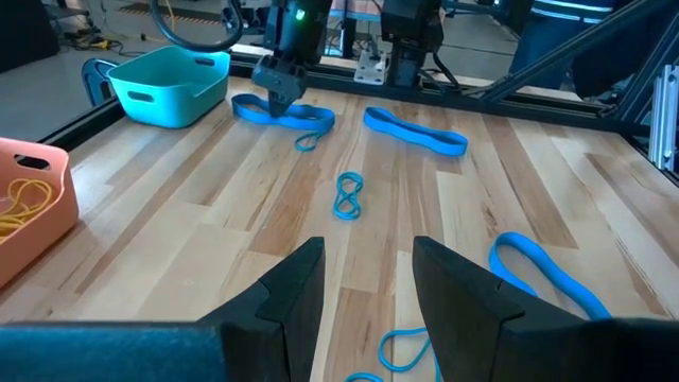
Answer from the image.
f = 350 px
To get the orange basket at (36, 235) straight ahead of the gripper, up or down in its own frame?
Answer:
down
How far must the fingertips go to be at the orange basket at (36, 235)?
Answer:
roughly 27.0 cm
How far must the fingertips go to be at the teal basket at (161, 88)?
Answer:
roughly 37.8 cm
